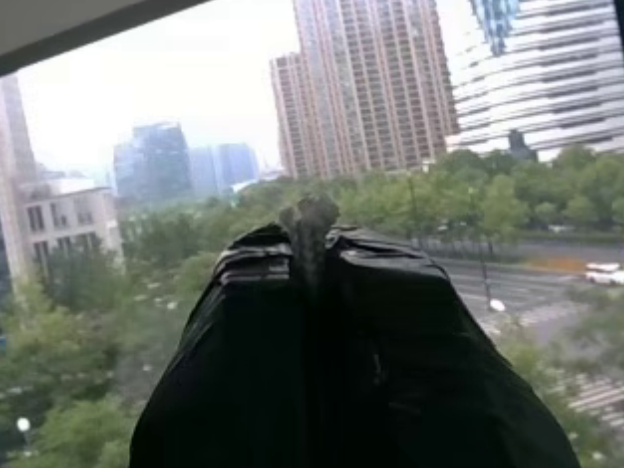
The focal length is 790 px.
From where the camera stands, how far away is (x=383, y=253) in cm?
8.7

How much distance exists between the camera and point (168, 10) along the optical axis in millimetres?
688

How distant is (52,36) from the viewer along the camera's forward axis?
29.15 inches

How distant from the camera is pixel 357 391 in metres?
0.07

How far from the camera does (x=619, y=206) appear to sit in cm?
67.0

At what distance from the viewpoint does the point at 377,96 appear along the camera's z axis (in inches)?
31.37

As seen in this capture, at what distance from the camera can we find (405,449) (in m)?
0.06

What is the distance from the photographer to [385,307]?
7.4cm

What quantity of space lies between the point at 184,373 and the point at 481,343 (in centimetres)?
2.7

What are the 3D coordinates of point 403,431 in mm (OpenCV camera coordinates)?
(7, 15, 65)

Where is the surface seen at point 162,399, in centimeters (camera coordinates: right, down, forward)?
(-1.2, 1.4, 6.6)

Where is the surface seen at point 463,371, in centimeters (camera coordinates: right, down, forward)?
(1.2, 1.1, 6.9)

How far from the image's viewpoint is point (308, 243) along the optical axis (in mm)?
92
